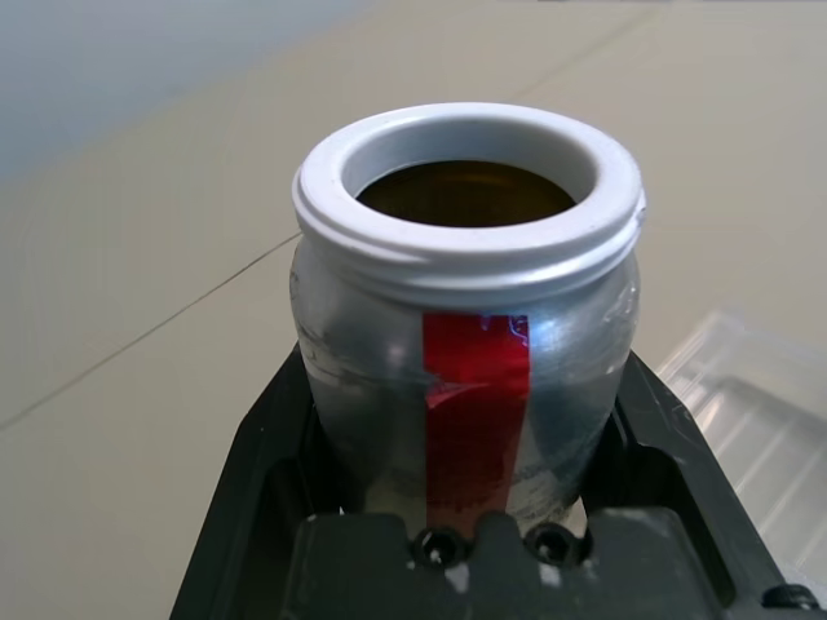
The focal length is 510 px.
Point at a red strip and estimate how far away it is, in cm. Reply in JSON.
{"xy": [474, 354], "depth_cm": 6.2}
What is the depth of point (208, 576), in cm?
6.1
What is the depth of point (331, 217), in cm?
6.3
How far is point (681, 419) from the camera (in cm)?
7.9
